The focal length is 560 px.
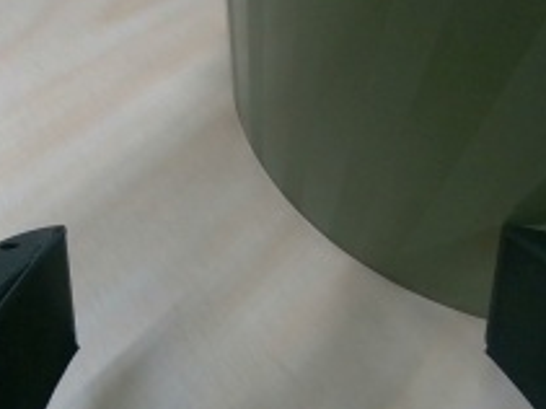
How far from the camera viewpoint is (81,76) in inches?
6.63

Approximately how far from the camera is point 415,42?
0.076 meters

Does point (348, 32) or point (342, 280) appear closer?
point (348, 32)

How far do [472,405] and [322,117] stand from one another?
0.075 metres

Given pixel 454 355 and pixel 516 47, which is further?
pixel 454 355

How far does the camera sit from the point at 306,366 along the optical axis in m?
0.127

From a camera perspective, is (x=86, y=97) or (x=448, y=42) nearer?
(x=448, y=42)

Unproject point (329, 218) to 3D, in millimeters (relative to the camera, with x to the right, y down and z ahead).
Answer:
(14, 4, 139)

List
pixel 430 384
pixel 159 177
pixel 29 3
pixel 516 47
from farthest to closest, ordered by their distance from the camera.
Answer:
pixel 29 3 → pixel 159 177 → pixel 430 384 → pixel 516 47

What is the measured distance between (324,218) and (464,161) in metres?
0.058

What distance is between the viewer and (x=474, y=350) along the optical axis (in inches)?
5.25

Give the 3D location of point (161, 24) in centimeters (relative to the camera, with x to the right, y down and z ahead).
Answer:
(-3.7, -5.9, 18.4)

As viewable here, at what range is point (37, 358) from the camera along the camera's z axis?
0.261 feet

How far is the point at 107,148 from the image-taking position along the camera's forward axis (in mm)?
155

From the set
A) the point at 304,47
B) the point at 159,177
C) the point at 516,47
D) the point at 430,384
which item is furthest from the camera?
the point at 159,177

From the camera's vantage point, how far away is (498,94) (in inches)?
3.10

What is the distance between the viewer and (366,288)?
0.139 meters

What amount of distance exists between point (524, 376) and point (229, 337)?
0.065m

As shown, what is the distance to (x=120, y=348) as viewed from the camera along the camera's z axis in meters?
0.125

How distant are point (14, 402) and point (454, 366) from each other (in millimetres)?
97

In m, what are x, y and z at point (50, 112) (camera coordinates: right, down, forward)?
(-0.065, -0.027, 0.160)

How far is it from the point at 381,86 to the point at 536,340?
4.3 cm
